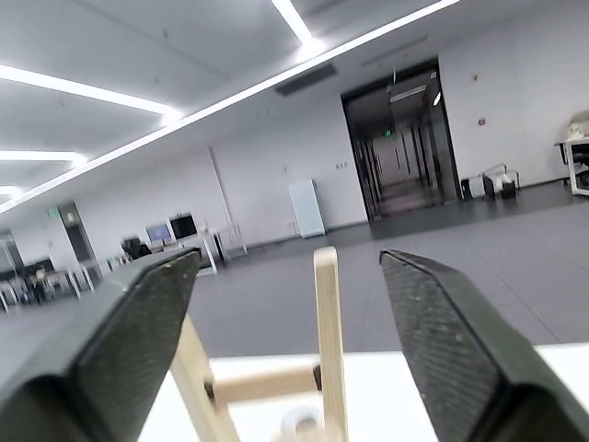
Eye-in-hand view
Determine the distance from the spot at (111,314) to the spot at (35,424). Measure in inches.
I'd say 0.8 in.

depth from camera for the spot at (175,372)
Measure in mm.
Its depth is about 226 mm.

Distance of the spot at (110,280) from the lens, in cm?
Estimated at 6.8 cm.

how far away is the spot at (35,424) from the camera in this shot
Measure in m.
Close to 0.043 m.

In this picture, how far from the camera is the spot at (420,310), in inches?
I'd estimate 2.8 in.

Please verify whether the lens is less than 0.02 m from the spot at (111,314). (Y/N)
N.

